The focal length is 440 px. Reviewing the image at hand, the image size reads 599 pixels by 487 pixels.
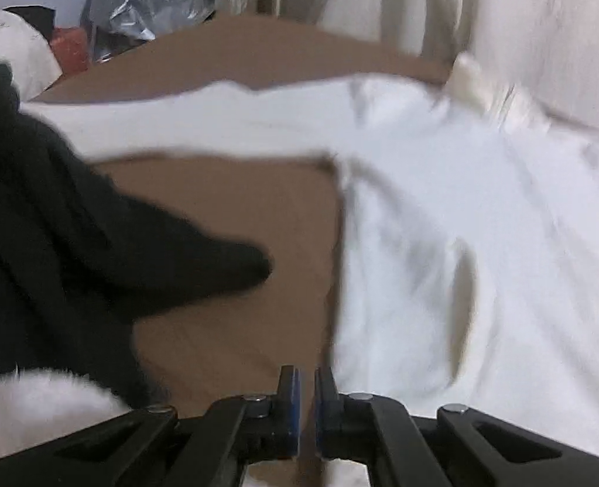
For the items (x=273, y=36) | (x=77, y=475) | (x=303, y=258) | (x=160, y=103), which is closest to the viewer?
(x=77, y=475)

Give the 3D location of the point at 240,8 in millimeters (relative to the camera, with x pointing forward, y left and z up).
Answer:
(1194, 178, 722)

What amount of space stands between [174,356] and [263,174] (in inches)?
9.24

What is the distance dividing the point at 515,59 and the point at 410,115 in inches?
21.99

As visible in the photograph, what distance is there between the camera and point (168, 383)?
0.28m

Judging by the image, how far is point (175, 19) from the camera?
3.683 ft

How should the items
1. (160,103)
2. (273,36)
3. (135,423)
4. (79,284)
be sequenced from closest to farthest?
(135,423), (79,284), (160,103), (273,36)

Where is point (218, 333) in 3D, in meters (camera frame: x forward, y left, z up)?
(0.315, 0.060, -0.066)

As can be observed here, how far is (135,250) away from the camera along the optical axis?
0.938 feet

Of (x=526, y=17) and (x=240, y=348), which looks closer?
(x=240, y=348)

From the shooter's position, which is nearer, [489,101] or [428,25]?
[489,101]

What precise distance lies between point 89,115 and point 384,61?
0.55 metres

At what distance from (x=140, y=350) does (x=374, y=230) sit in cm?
22.9

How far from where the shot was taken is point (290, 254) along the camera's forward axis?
1.258 ft

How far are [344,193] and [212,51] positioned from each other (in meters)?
0.44

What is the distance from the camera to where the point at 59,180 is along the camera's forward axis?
24.6 cm

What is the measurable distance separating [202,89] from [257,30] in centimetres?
33.1

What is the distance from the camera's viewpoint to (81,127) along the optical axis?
47.7cm

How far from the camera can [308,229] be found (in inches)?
16.18

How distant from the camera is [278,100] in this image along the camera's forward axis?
1.909ft

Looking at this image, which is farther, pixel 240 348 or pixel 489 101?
pixel 489 101

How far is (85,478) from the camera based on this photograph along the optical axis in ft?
0.20

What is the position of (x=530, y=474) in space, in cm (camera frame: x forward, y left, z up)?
(6.1, -4.0, -3.9)
